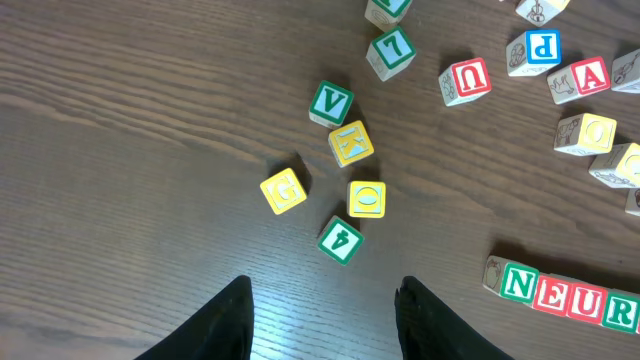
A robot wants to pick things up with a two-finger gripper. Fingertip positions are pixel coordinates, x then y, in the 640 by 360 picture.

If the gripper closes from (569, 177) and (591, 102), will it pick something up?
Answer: Yes

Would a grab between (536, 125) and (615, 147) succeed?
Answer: No

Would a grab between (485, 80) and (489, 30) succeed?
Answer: No

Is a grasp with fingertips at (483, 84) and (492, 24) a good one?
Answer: No

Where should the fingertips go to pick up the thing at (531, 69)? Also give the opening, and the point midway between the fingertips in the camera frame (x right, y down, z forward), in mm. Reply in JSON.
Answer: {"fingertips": [[523, 88], [527, 27]], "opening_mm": 58, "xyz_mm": [190, -115, 301]}

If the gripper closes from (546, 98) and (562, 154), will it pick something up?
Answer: No

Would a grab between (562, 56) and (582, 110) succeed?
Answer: Yes

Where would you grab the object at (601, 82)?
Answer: [[562, 61], [580, 106]]

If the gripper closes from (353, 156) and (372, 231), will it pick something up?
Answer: No

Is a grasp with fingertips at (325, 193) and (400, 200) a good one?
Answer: Yes

